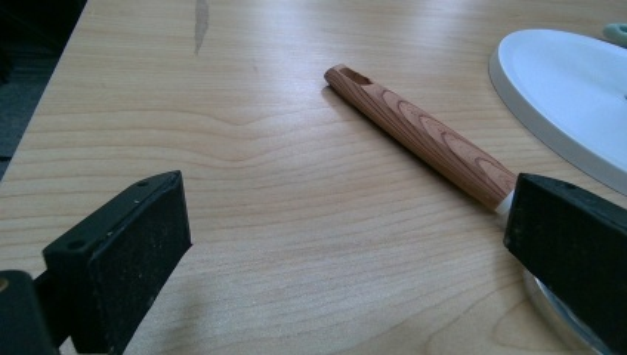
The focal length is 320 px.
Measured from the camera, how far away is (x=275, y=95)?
18.4 cm

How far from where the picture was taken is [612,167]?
176 mm

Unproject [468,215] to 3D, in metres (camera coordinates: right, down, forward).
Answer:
(0.072, 0.018, 0.150)

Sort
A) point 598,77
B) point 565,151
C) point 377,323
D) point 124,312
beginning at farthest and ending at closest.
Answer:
point 598,77, point 565,151, point 377,323, point 124,312

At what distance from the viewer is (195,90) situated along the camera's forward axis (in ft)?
0.576

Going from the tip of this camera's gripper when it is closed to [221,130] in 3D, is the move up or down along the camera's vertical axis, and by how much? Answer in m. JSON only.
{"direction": "up", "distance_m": 0.031}

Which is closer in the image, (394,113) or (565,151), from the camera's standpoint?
(394,113)

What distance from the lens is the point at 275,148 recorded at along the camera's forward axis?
6.20 inches

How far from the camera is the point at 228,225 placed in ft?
0.417

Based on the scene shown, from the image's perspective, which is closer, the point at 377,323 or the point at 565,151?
the point at 377,323

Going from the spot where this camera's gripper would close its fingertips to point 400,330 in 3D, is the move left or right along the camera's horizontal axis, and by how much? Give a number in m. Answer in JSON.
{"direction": "right", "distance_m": 0.021}

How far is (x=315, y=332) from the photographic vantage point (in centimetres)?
10.7

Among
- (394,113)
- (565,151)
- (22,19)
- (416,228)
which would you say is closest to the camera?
(416,228)

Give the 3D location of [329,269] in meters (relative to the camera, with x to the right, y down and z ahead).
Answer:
(0.006, 0.035, 0.122)

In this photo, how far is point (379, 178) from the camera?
156mm

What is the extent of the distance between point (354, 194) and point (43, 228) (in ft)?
0.396

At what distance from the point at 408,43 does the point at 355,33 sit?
0.143ft

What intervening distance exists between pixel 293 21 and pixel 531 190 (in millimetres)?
216

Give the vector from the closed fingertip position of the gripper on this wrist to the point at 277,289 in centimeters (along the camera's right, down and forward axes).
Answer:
(-2.3, 3.2, 0.1)

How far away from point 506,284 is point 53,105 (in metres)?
0.218

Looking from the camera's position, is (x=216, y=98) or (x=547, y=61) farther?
(x=547, y=61)

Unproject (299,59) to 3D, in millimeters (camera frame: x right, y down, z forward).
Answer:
(-9, -78, 212)

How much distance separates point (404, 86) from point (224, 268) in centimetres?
16.4

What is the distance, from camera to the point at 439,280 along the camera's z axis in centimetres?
12.6

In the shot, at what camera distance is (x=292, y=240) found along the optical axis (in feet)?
0.418

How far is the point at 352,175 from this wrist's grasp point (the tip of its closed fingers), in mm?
43

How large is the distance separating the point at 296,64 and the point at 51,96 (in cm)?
13.3
